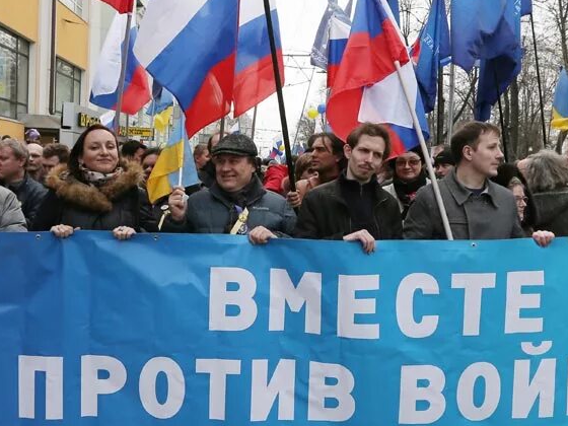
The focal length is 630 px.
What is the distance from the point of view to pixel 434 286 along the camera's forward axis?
3.12 m

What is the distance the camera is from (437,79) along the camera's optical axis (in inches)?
285

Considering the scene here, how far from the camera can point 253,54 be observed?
5.84 meters

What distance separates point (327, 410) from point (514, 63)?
3411 mm

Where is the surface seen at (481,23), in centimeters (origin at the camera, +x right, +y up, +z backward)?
(158, 151, -490)

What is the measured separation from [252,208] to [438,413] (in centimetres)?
145

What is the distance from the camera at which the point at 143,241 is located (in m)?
3.22

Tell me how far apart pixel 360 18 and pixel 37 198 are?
2795mm

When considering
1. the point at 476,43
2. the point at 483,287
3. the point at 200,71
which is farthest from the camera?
the point at 476,43

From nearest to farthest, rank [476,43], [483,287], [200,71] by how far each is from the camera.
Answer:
[483,287]
[200,71]
[476,43]

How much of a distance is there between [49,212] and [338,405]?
1.80 metres

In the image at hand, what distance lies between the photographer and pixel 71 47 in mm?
27842

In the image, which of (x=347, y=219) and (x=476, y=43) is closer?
(x=347, y=219)

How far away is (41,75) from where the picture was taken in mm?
23177

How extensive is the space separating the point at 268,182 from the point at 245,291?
16.8ft

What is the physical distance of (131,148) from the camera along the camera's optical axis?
637 cm

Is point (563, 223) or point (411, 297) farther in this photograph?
point (563, 223)

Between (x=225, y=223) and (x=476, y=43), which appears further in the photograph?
(x=476, y=43)

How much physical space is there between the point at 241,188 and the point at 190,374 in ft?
3.37

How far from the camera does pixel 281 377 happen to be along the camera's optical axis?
318 cm

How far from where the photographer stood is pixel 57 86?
2708 centimetres

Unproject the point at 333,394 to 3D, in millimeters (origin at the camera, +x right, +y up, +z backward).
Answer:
(252, -911, -3170)

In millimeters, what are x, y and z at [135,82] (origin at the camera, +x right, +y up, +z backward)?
(-1521, 1347, -6584)
